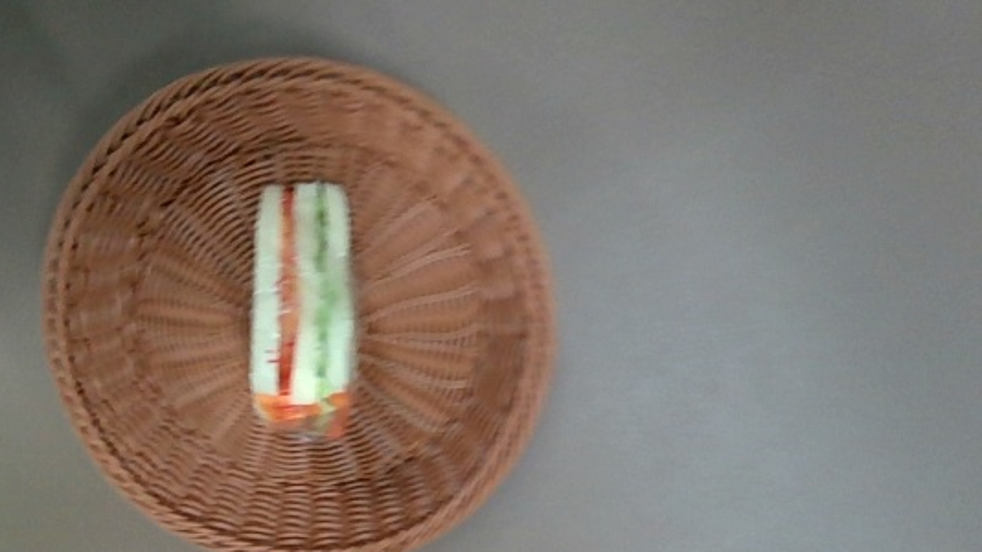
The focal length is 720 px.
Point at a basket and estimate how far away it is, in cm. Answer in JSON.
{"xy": [149, 265], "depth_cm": 43.9}
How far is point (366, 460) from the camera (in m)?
0.457
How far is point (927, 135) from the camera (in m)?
0.392
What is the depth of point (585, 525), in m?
0.467
